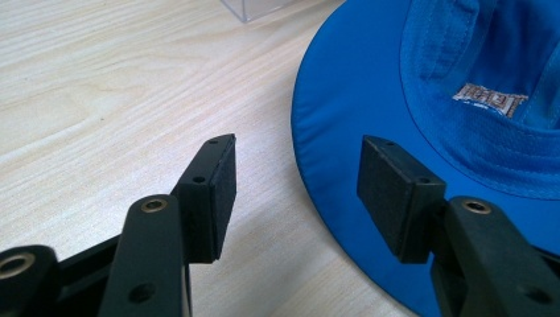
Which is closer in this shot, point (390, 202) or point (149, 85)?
point (390, 202)

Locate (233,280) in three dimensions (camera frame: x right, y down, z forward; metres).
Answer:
(-0.018, 0.047, 0.110)

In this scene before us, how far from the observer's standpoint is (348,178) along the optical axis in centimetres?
11.2

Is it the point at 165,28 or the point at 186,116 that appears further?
the point at 165,28

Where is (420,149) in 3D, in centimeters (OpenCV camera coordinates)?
(6.3, -0.4, 12.9)

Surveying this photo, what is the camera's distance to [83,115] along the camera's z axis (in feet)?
0.474

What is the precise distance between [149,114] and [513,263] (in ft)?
0.494

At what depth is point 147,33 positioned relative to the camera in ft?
0.580

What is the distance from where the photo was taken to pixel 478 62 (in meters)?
0.153

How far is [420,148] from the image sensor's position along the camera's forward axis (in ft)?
0.425

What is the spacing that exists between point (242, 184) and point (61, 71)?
0.123 m

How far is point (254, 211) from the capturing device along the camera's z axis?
124mm

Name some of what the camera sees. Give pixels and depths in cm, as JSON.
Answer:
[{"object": "blue brim", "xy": [344, 107], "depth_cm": 12.4}]

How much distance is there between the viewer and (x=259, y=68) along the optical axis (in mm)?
167

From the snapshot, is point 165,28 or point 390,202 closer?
point 390,202

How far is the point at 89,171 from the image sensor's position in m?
0.130

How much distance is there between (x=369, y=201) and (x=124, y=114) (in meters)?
0.127
